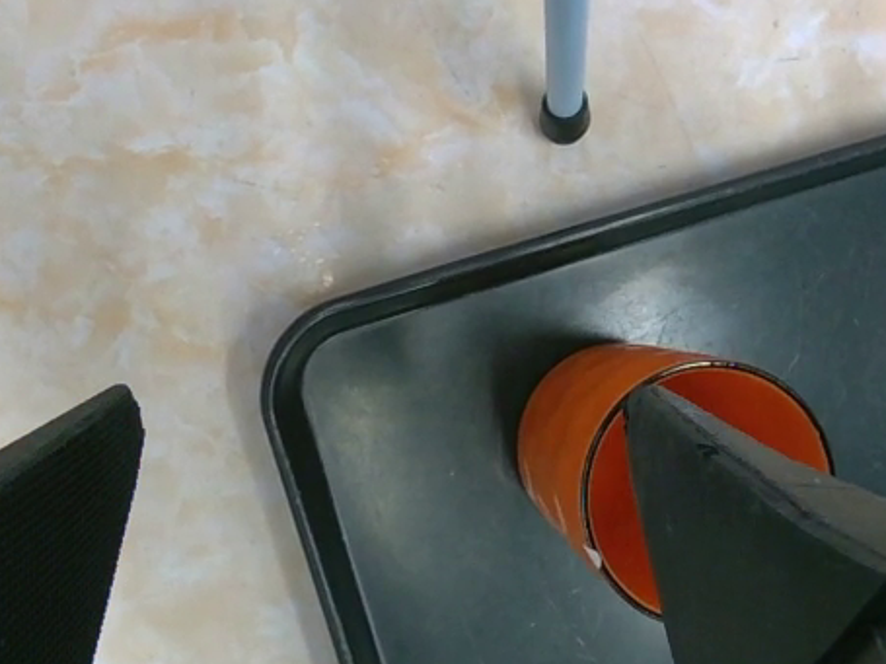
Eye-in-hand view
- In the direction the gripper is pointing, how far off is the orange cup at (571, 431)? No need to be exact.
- 7 cm
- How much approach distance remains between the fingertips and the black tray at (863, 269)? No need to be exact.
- 16 cm
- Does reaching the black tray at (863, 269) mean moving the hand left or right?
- Right
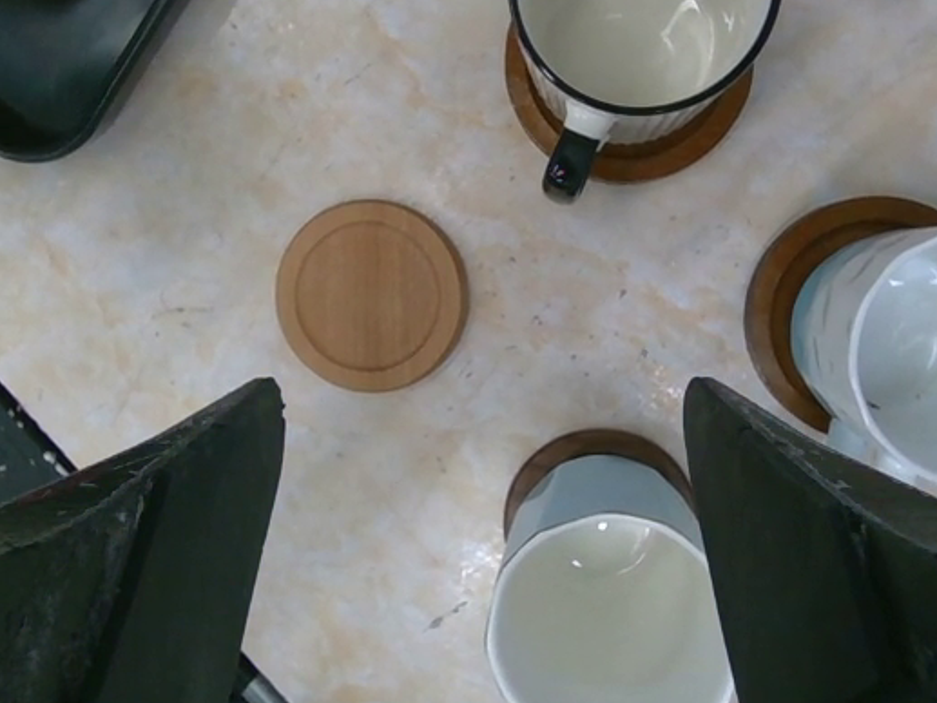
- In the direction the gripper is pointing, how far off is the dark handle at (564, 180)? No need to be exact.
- 12 cm
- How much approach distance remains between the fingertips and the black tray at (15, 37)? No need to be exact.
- 26 cm
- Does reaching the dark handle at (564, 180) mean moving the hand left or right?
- Right
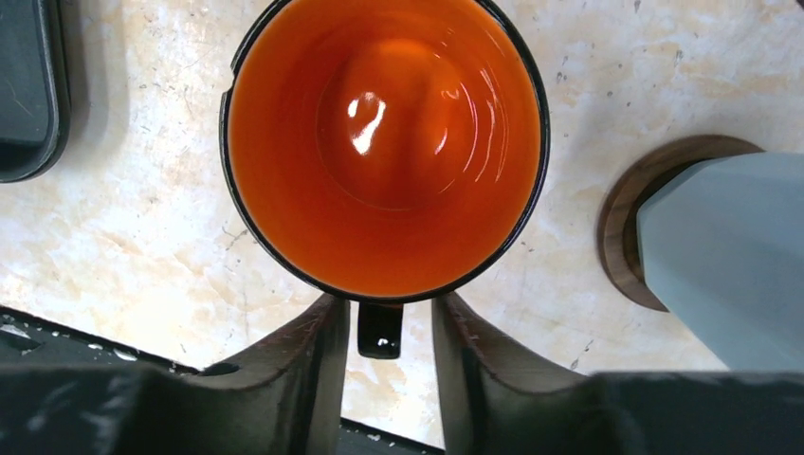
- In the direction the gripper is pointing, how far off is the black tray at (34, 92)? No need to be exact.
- 10 cm
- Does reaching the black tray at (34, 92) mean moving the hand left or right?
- Left
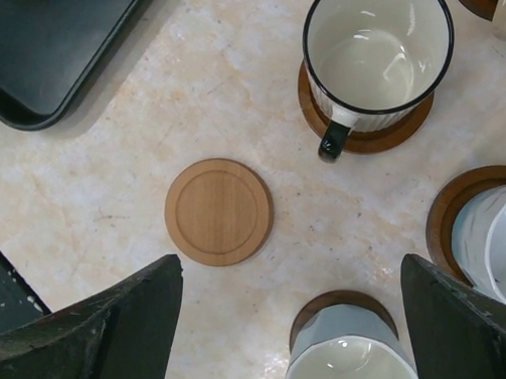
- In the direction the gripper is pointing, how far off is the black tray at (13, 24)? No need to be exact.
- 28 cm
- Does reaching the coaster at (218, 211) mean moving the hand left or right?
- Left
